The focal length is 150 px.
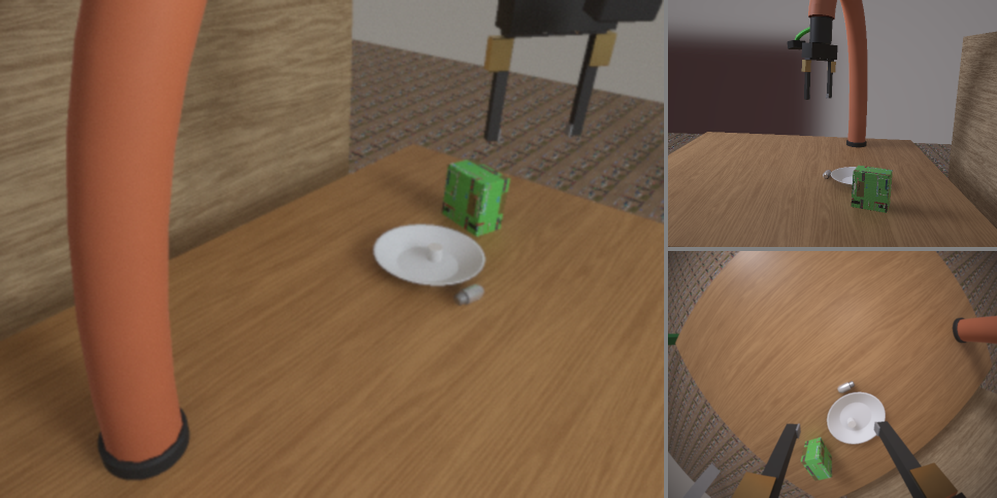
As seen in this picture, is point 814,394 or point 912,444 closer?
point 814,394

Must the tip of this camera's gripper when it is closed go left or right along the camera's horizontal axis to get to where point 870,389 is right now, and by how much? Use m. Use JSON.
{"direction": "right", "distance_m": 0.103}

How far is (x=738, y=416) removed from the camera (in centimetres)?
43.0

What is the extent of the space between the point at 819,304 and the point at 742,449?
2.011 metres

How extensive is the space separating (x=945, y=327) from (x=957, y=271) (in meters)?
1.867

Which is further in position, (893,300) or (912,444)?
(912,444)

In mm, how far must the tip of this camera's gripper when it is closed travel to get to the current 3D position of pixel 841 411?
269

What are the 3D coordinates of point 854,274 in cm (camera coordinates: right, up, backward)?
(6.0, 28.0, -35.1)

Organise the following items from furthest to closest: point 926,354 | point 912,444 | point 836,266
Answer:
point 912,444 > point 926,354 > point 836,266

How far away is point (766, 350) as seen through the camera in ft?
1.280

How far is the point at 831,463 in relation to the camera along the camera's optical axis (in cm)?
41.7

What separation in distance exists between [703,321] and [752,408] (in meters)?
0.359

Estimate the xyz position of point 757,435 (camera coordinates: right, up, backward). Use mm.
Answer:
(-262, -213, -444)

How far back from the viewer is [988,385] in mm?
1417

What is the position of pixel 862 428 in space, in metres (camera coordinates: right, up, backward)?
(0.094, -0.165, -0.434)

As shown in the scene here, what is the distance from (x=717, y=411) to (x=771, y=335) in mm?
358

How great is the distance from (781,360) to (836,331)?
0.553 feet

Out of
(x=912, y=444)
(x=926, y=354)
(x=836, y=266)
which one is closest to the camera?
(x=836, y=266)

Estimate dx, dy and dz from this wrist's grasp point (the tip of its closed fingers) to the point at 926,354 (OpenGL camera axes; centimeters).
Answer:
(28.5, 11.9, -23.8)

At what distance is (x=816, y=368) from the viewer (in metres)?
0.402

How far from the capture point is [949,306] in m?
0.363

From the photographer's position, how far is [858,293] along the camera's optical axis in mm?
363

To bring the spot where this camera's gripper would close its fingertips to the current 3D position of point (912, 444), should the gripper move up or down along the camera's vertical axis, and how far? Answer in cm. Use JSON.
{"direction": "down", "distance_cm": 20.0}

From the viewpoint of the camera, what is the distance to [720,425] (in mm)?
1474

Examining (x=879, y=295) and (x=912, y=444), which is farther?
(x=912, y=444)

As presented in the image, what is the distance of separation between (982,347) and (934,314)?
30.9 centimetres

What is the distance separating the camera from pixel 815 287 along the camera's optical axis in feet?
1.178
